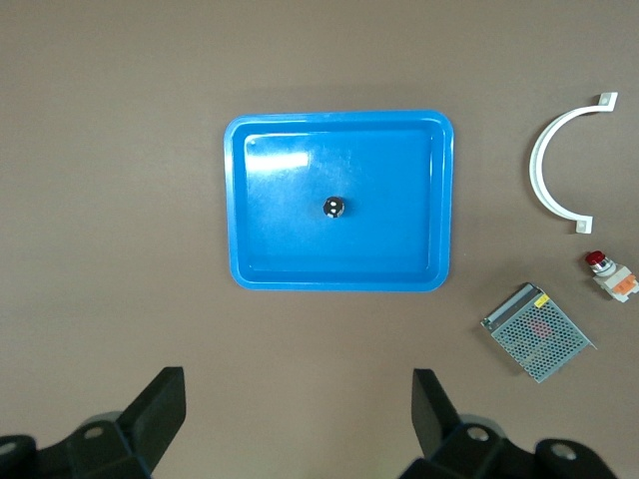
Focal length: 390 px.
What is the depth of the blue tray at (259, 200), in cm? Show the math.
Physical span ≈ 33.1 cm
Opposite edges: (227, 201), (451, 201)
Span in pixels = 451 - 227 = 224 px
Distance from the camera = focal length · physical span / span in pixels = 390 · 33.1 / 224 = 57.6 cm
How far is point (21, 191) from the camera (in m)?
0.633
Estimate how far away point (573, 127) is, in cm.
55.4
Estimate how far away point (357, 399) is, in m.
0.647
